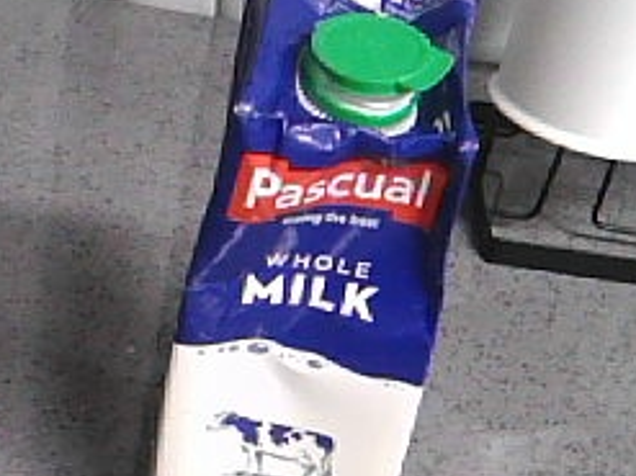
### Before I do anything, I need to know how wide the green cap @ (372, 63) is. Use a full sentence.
Edge to edge, the green cap @ (372, 63) spans 3.0 cm.

